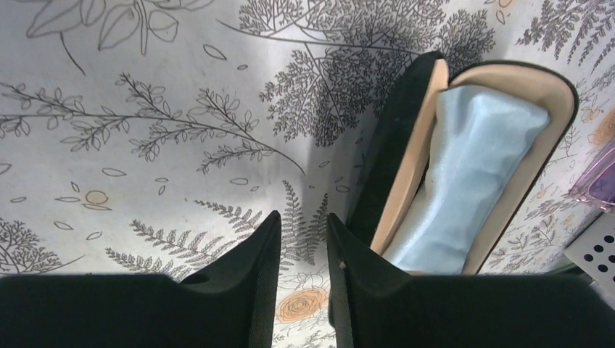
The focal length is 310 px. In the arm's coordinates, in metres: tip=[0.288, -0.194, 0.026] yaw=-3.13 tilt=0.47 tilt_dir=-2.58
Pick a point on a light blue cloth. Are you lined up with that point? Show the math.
Light blue cloth: pixel (489, 125)
Where the gripper would land: (289, 192)
Offset right in the image ≈ 0.085 m
Offset up in the image ≈ 0.040 m
Image right, in the arm's axes = (cos(yaw), sin(yaw)) = (cos(-3.13), sin(-3.13)) = (-1.000, -0.012)
Image up, in the arm's axes = (-sin(yaw), cos(yaw)) = (0.012, -1.000)
Move = offset right × image right + offset up × image up = 0.085 × (-1.000, -0.012) + 0.040 × (0.012, -1.000) = (-0.085, -0.041) m
Goal = tip + move = (0.288, -0.194) + (-0.085, -0.041) = (0.203, -0.235) m
Length of the move = √((-0.085)² + (-0.041)²) = 0.094 m
Lined up (within 0.02 m)? 0.094 ≥ 0.02, so no
